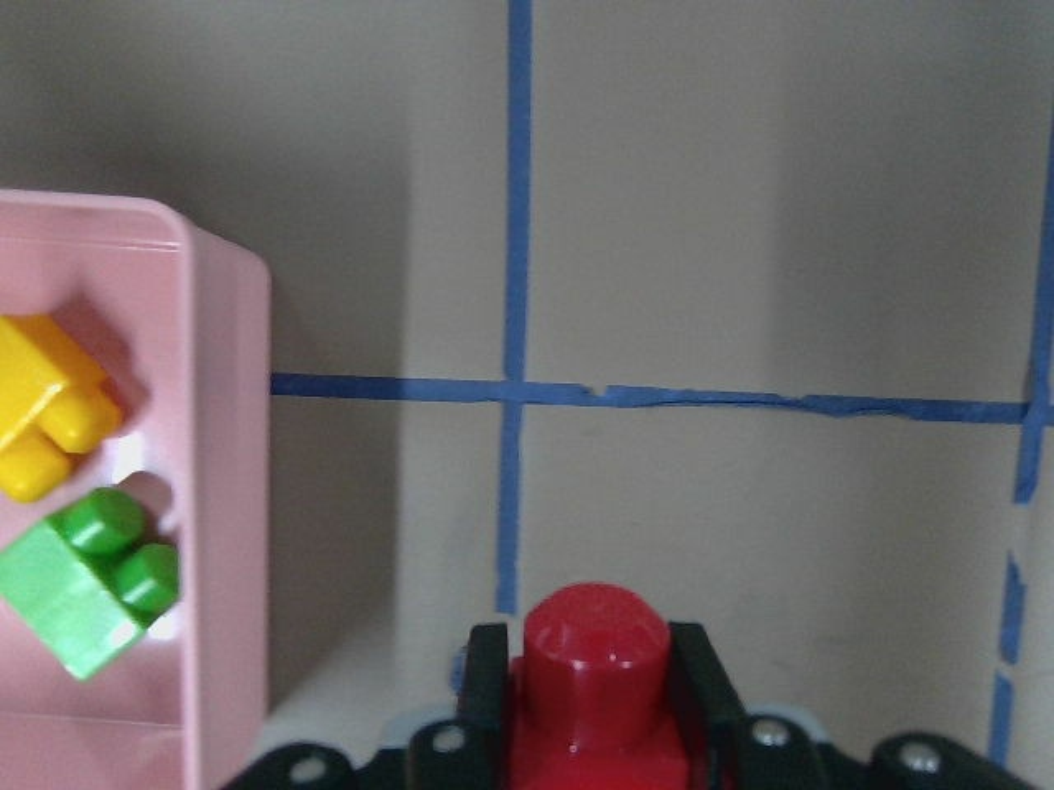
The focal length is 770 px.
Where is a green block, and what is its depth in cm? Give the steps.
Pixel: (89, 591)
Edge pixels: (45, 518), (140, 638)
Size in the image = sqrt((140 - 45)^2 + (638 - 518)^2) = 153 px
Physical size ≈ 6.3 cm
Depth = focal length * physical size / size in the image = 770 * 6.3 / 153 = 31.7 cm
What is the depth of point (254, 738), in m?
0.34
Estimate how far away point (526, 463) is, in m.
0.35
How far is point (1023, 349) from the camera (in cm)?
34.2
